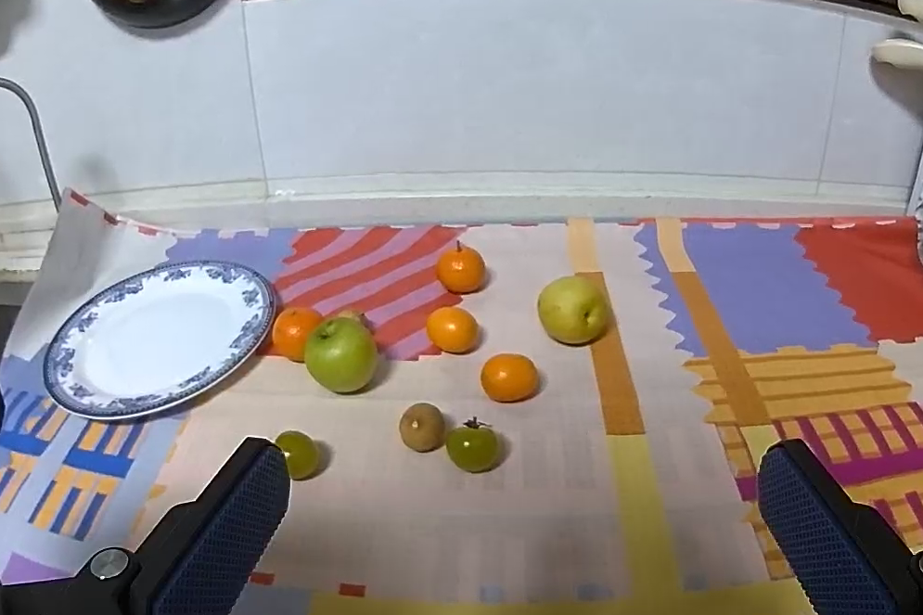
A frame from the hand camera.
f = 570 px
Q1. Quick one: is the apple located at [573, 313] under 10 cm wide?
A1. yes

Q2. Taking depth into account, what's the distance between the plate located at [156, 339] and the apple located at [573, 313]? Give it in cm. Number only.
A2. 34.3

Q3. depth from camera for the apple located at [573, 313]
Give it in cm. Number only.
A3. 39.6

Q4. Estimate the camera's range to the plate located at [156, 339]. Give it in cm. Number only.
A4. 40.5

